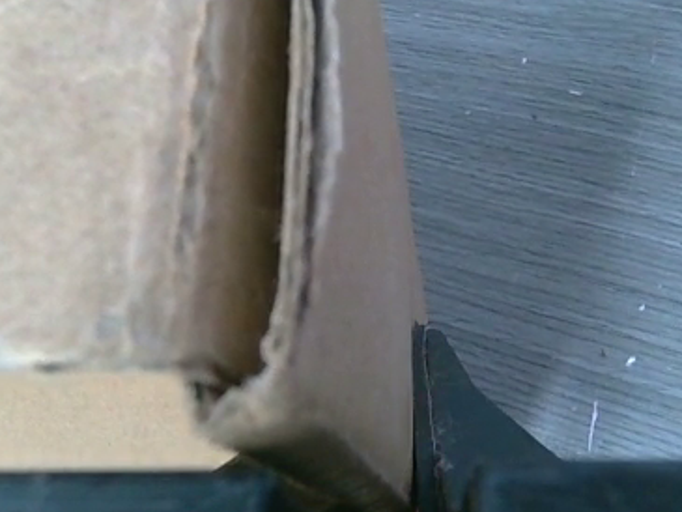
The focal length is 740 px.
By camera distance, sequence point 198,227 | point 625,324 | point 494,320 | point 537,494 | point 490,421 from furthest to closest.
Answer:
1. point 494,320
2. point 625,324
3. point 490,421
4. point 198,227
5. point 537,494

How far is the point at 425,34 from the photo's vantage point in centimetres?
26.6

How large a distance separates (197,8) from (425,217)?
0.648 feet

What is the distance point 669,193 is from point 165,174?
0.655 ft

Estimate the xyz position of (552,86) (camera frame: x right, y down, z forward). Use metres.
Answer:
(0.072, -0.058, 0.244)

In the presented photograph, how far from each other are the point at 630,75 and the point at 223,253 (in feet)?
0.676

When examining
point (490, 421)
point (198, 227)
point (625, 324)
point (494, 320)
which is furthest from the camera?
point (494, 320)

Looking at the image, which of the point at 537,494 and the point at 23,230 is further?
the point at 23,230

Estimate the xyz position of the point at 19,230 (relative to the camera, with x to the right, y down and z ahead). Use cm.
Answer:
(-2.8, -0.2, 6.6)

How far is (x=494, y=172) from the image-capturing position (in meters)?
0.252

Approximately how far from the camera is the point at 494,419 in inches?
3.69

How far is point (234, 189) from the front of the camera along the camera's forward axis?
67 millimetres

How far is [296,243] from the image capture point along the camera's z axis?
7.1cm

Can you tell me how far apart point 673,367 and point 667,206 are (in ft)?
0.167

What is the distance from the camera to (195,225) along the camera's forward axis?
63 millimetres

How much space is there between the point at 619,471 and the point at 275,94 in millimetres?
53

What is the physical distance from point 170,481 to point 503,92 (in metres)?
0.235

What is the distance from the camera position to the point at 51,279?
0.064m

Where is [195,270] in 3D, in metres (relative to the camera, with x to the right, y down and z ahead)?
(-0.012, 0.001, 0.062)

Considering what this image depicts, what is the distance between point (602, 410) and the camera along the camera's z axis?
0.232m

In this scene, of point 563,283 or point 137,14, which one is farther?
point 563,283

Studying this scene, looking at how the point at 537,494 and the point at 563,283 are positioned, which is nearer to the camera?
the point at 537,494

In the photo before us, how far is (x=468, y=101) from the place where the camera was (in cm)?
25.7
